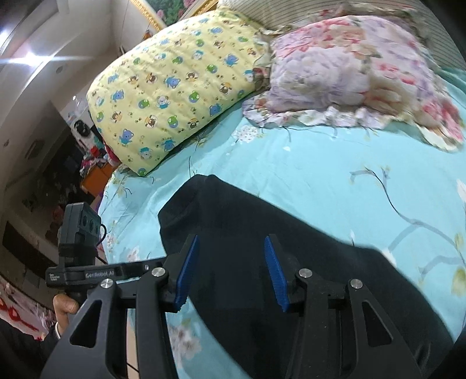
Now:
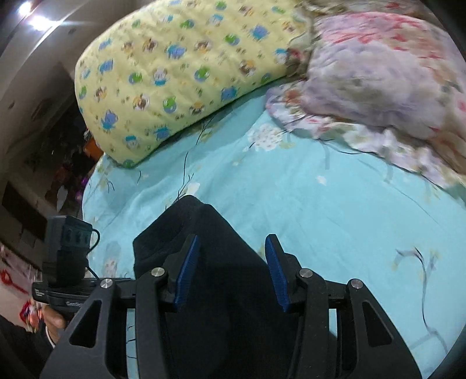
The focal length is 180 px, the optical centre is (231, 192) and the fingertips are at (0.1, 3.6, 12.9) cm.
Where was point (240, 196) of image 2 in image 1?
[234, 172]
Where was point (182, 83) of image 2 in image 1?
[180, 105]
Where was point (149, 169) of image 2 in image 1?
[160, 174]
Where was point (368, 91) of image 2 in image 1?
[310, 84]
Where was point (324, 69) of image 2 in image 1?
[279, 78]
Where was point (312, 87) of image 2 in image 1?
[273, 93]
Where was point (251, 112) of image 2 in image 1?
[233, 120]
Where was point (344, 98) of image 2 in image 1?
[295, 94]
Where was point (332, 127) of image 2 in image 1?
[291, 115]
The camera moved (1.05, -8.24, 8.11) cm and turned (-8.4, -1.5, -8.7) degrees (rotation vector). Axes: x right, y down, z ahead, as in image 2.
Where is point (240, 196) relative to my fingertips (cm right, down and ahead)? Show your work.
Same point in image 1: (234, 172)
Lens distortion: small
Corrected for the turn = (234, 172) rotated by (8.4, 1.5, 8.7) degrees = (244, 146)
Disparity in y = 146 − 196 = -50 px
Pixels from centre = 146 − 192 = -46 px
Depth = (focal length × move down − pixels from centre × move ahead) ÷ disparity = (180 × (-8.24) − (-46) × 8.11) ÷ (-50) = (-1483.2 − (-373.06)) ÷ (-50) = -1110.14 ÷ (-50) = 22.2 cm
Right of the camera = (x − centre x) × depth ÷ focal length = (240 − 231) × 22.2 ÷ 180 = 1.1 cm
Down from the camera = (y − centre y) × depth ÷ focal length = (196 − 192) × 22.2 ÷ 180 = 0.5 cm
From the fingertips = (right, down, depth) − fingertips = (1.1, 0.5, 22.2) − (0.1, 3.6, 12.9) = (1.0, -3.1, 9.3) cm
Would the fingertips close on that exact spot? no
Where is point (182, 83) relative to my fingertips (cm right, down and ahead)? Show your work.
Same point in image 1: (180, 105)
Lens distortion: too large to triangulate
Estimated depth ≈ 25.3 cm
Right of the camera ≈ -8.1 cm
Down from the camera ≈ -18.2 cm
From the fingertips = (right, down, depth) − fingertips = (-8.1, -18.2, 25.3) − (0.1, 3.6, 12.9) = (-8.2, -21.8, 12.4) cm
Would the fingertips close on that exact spot? no
